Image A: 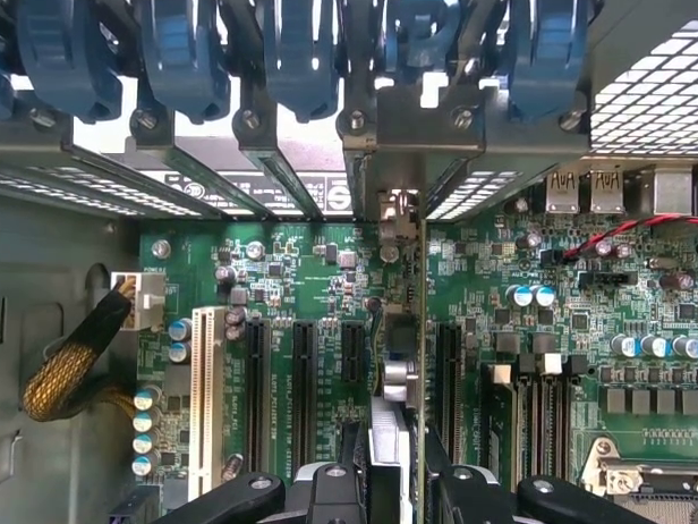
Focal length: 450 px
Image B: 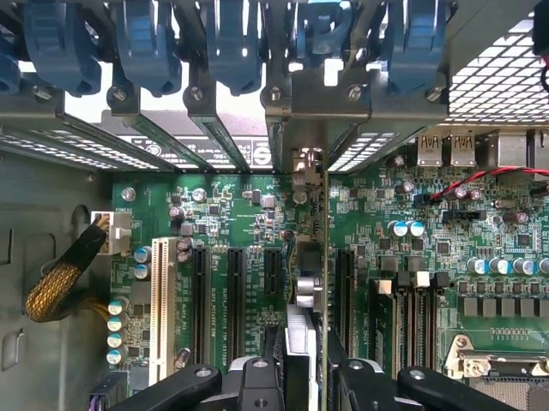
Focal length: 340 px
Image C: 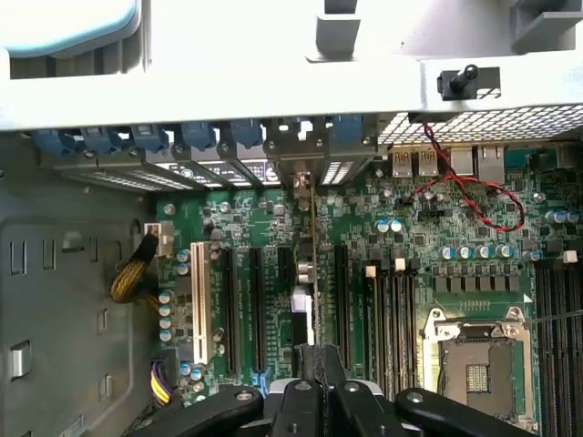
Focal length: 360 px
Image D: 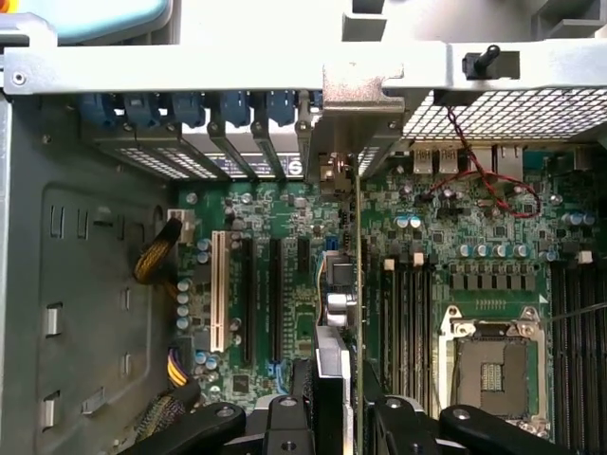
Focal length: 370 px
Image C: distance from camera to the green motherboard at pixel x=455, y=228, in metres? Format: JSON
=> {"result_m": 0.260}
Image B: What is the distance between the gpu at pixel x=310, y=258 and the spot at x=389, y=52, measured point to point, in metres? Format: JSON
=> {"result_m": 0.076}
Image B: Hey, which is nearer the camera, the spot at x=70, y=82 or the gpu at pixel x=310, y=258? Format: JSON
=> {"result": "spot at x=70, y=82"}
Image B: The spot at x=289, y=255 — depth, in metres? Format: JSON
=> {"result_m": 0.194}
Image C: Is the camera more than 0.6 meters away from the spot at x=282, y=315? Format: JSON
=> {"result": false}
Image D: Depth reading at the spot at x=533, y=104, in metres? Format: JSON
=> {"result_m": 0.180}
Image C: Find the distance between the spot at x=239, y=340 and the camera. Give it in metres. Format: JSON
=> {"result_m": 0.264}
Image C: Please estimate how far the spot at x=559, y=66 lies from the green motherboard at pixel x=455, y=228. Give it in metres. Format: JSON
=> {"result_m": 0.162}
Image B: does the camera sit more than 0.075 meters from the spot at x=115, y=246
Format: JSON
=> {"result": true}
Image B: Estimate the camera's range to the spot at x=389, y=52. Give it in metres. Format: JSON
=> {"result_m": 0.076}
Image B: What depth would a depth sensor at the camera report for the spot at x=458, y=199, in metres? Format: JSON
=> {"result_m": 0.189}
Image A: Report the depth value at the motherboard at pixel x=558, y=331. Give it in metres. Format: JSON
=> {"result_m": 0.191}
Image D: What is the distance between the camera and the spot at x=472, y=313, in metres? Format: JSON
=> {"result_m": 0.271}
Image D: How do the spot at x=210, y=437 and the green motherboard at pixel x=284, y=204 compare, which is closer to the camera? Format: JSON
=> {"result": "spot at x=210, y=437"}
